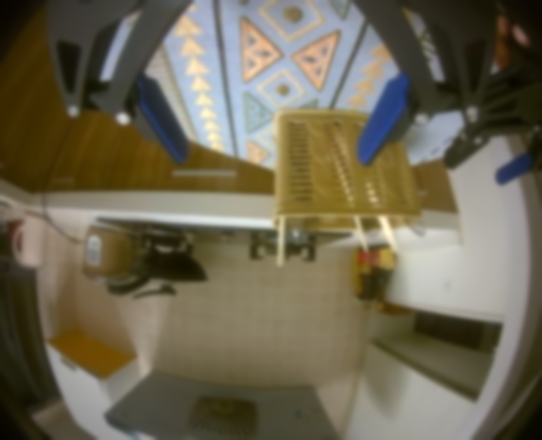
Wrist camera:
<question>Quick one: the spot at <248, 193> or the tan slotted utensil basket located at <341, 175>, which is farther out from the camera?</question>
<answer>The spot at <248, 193>.</answer>
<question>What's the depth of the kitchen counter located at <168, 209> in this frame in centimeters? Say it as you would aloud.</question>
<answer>Thirty-nine centimetres.</answer>
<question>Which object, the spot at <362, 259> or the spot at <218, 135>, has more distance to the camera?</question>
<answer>The spot at <362, 259>.</answer>
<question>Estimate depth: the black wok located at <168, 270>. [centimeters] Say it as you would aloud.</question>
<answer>Fifty-nine centimetres.</answer>
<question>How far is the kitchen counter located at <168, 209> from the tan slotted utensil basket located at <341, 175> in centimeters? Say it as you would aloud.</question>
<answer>Thirty-three centimetres.</answer>
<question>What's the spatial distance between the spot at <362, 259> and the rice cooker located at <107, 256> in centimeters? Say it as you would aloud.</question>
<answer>One hundred twelve centimetres.</answer>
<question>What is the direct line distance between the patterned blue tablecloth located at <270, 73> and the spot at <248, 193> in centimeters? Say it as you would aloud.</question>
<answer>Twenty-five centimetres.</answer>
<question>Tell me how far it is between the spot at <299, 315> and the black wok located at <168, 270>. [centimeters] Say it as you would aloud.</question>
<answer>Sixty-four centimetres.</answer>
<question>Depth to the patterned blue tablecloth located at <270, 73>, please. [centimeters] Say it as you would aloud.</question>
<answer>Nineteen centimetres.</answer>
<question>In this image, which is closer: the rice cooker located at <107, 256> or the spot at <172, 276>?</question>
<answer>The spot at <172, 276>.</answer>
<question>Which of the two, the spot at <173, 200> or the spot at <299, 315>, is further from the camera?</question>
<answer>The spot at <299, 315>.</answer>
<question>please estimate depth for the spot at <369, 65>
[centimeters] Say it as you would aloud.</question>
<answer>Sixteen centimetres.</answer>
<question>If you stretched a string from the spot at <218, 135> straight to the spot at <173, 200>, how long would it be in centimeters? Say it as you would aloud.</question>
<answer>Seventeen centimetres.</answer>
